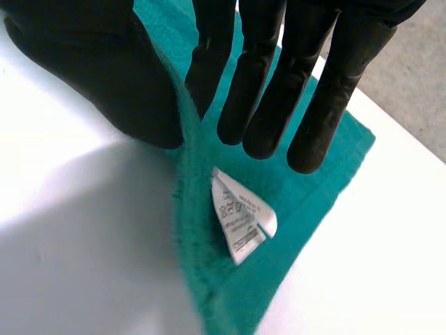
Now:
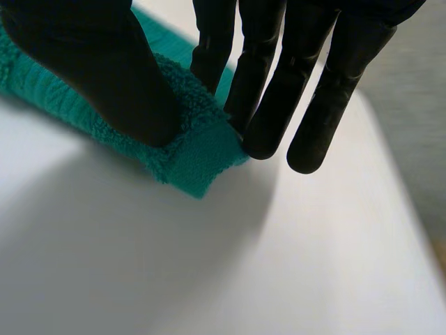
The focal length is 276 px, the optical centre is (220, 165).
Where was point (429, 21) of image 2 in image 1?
out of view
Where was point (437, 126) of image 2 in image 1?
out of view
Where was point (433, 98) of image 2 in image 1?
out of view
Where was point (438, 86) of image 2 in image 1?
out of view
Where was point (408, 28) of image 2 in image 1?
out of view
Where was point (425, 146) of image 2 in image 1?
out of view
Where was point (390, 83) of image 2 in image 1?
out of view
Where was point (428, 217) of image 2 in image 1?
out of view
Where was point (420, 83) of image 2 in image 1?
out of view
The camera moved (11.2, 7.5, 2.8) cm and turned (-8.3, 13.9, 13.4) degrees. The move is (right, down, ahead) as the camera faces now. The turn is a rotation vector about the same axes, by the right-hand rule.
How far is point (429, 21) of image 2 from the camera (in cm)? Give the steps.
Match in image 1: out of view, so can't triangulate
Depth ≈ 51.6 cm
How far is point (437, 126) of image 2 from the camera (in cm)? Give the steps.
Match in image 1: out of view, so can't triangulate
Depth ≈ 61.5 cm
